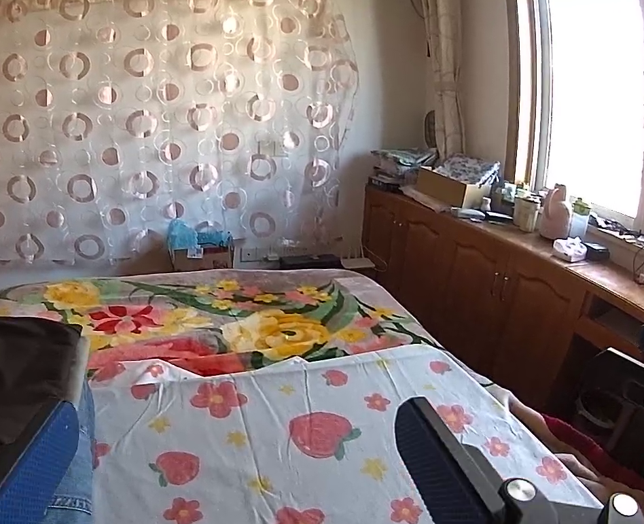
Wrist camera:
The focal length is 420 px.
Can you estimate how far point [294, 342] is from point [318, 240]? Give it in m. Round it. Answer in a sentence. Going straight from point [318, 240] to point [294, 342] covers 1.2 meters.
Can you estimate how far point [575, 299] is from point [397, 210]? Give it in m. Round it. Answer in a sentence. Going straight from point [397, 210] to point [575, 299] covers 1.0 meters.
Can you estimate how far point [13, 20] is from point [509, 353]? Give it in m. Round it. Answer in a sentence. Going straight from point [509, 353] to point [13, 20] covers 2.5 meters.
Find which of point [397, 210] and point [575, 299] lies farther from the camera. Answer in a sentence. For point [397, 210] versus point [575, 299], the deeper object is point [397, 210].
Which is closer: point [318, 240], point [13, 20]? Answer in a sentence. In the comparison between point [318, 240] and point [13, 20], the closer to the camera is point [13, 20].
